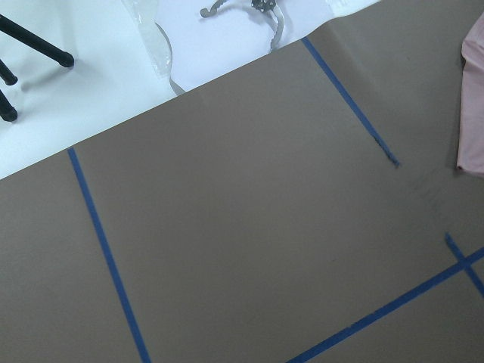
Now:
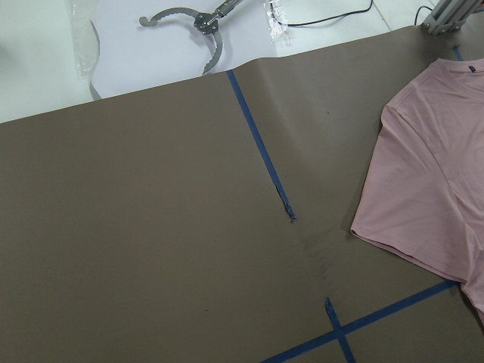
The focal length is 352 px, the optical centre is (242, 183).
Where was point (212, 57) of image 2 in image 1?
[275, 33]
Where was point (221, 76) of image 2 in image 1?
[297, 45]
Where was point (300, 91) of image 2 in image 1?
[376, 43]
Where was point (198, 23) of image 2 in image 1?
[255, 3]
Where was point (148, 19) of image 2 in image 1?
[208, 9]
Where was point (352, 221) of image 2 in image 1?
[457, 157]
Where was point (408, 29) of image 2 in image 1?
out of view
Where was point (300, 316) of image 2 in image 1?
[424, 252]
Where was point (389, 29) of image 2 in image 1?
out of view
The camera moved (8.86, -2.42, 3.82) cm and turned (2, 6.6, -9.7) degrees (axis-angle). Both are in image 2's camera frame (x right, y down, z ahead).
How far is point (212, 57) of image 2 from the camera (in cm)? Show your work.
Same point in image 1: (275, 33)
Lens distortion: small
Without the rotation = (275, 33) rotated by (-2, -6.6, 9.7) degrees = (258, 53)
Shift in x = 258 − 212 = 46 px
Pixels from centre = 258 − 242 = 16 px
Depth = (focal length × move right − pixels from centre × move ahead) / shift = (352 × 8.86 − 16 × 3.82) / 46 = (3118.72 − 61.12) / 46 = 3057.6 / 46 = 66.5 cm
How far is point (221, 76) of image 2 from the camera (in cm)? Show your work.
Same point in image 1: (297, 45)
Lens distortion: small
Without the rotation = (297, 45) rotated by (-2, -6.6, 9.7) degrees = (277, 68)
Shift in x = 277 − 221 = 56 px
Pixels from centre = 277 − 242 = 35 px
Depth = (focal length × move right − pixels from centre × move ahead) / shift = (352 × 8.86 − 35 × 3.82) / 56 = (3118.72 − 133.7) / 56 = 2985.02 / 56 = 53.3 cm
